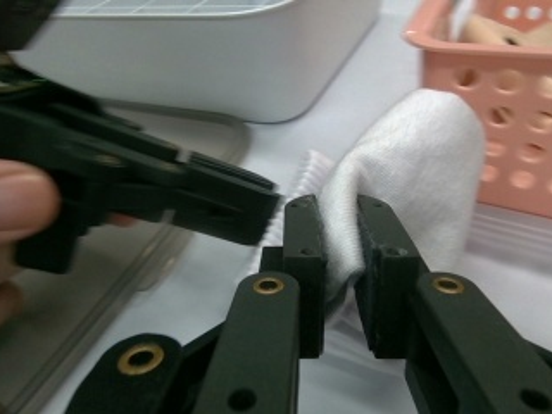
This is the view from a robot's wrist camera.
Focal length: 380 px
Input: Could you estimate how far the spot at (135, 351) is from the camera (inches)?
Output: Somewhere near 2.3 inches.
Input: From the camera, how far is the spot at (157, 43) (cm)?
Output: The depth is 25.4 centimetres.
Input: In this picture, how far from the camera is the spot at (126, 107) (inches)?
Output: Estimated at 12.6 inches.
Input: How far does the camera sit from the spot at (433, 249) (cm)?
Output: 12.1 centimetres from the camera.
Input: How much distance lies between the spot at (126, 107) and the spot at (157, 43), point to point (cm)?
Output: I get 8.5 centimetres.
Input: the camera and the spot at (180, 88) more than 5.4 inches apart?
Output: Yes.
